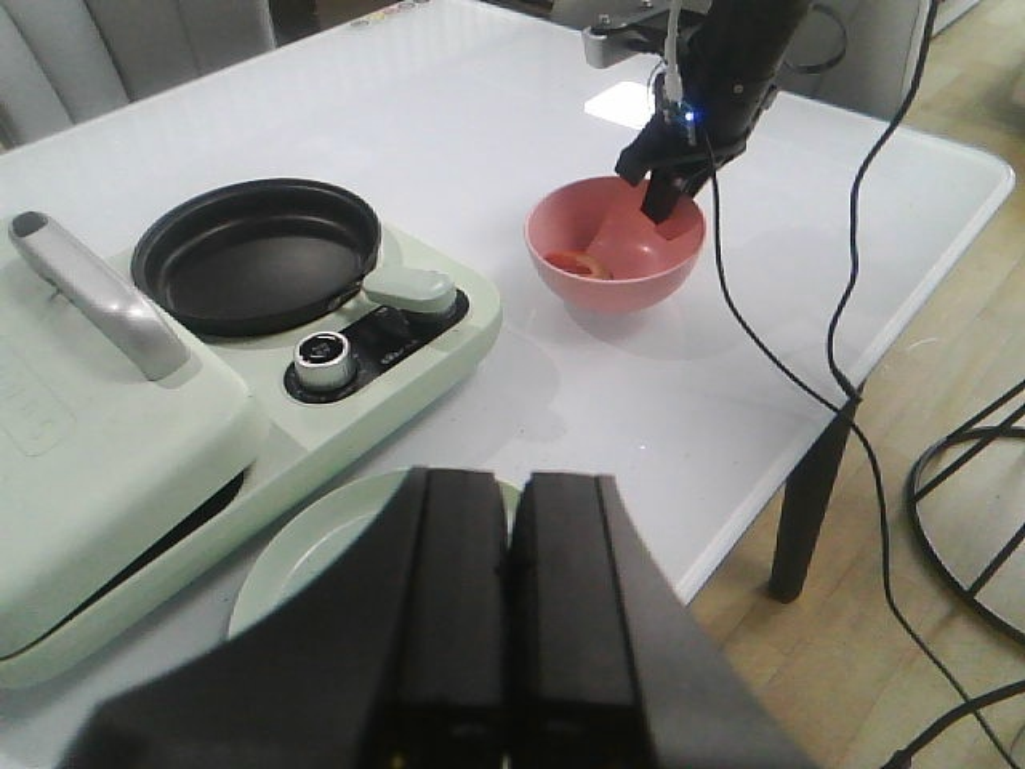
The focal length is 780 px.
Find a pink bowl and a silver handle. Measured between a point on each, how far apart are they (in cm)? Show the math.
Pink bowl: pixel (567, 231), depth ~ 61.5 cm
Silver handle: pixel (108, 300), depth ~ 38.4 cm
Gap across the image ~ 24.9 cm
Depth gap = 61.5 - 38.4 = 23.1 cm
Straight-line distance = sqrt(gap across the image**2 + depth gap**2) = sqrt(24.9**2 + 23.1**2) = 34.0 cm
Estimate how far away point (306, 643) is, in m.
0.073
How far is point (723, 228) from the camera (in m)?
0.683
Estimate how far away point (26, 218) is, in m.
0.432
